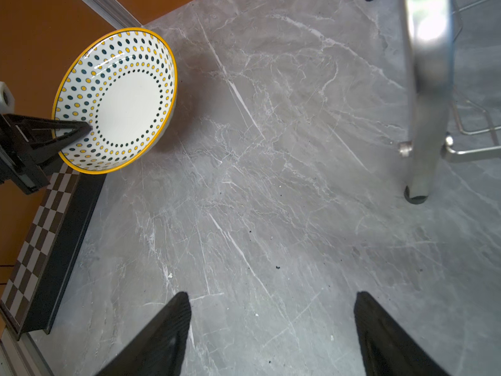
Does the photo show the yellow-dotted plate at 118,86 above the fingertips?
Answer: yes
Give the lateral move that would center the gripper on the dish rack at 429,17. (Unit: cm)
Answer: right: 4.7 cm
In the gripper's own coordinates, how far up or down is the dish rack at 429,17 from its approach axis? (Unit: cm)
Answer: up: 10.1 cm
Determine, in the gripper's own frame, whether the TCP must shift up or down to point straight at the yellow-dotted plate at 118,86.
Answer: up
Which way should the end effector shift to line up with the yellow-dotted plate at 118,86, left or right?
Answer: left
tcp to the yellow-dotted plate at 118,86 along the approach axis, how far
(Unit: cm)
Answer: 29.4 cm
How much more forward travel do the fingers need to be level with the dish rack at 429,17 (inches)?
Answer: 0.7 in
